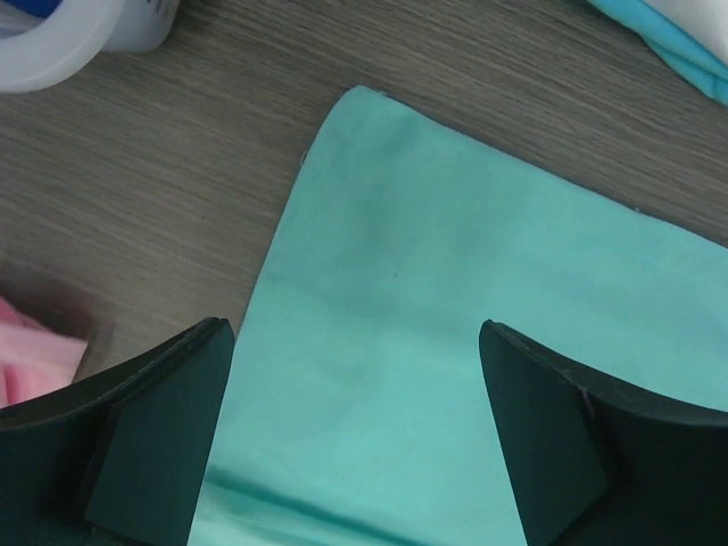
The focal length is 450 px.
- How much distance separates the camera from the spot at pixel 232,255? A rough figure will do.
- Roughly 9in from the viewpoint.
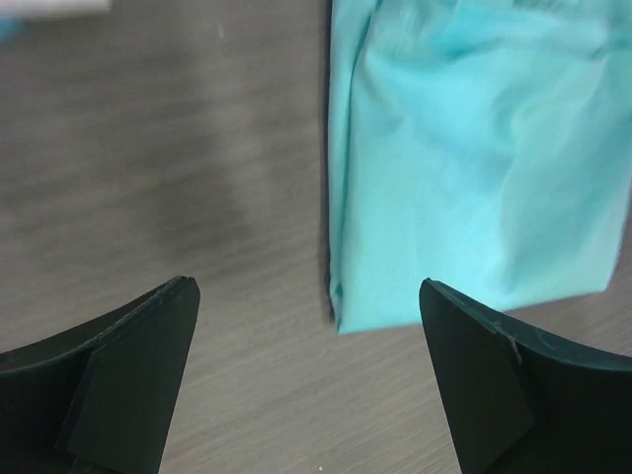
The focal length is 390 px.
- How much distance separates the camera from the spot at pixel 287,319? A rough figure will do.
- Roughly 9in from the viewpoint.
